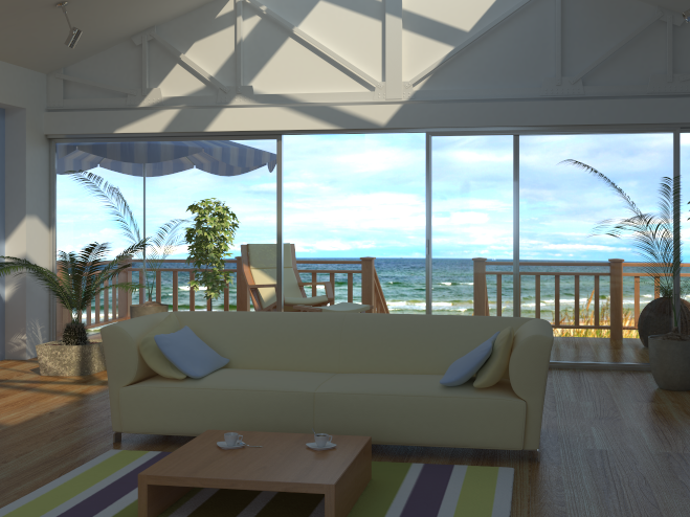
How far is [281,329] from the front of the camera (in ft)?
18.4

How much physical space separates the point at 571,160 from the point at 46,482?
193 inches

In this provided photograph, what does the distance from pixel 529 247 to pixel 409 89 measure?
1665mm

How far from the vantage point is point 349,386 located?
16.0ft

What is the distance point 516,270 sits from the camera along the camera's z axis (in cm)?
770

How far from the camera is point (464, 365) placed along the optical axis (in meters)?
4.78

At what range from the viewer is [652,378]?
7153 millimetres

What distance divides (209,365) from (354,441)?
1266 millimetres

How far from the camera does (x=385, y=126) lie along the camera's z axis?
781 centimetres

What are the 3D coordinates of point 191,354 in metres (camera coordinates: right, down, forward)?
(-0.85, 0.53, 5.19)

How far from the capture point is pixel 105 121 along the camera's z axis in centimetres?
832

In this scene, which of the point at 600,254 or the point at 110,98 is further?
the point at 110,98

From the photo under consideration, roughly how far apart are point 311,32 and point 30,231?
119 inches

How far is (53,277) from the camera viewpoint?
7.89 metres

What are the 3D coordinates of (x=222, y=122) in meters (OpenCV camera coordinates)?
(-1.07, -1.19, 8.10)

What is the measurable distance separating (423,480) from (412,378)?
824 millimetres

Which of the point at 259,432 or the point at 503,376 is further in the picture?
the point at 503,376

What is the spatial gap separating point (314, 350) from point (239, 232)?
9.62ft

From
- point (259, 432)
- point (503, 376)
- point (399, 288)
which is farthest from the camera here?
point (399, 288)

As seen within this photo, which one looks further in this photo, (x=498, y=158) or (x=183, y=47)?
(x=183, y=47)

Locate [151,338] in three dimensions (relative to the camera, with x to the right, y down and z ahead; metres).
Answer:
(-1.07, 0.44, 5.18)

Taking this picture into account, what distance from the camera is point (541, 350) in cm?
464

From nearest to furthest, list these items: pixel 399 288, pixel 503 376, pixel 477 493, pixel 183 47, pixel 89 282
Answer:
pixel 477 493 → pixel 503 376 → pixel 89 282 → pixel 183 47 → pixel 399 288
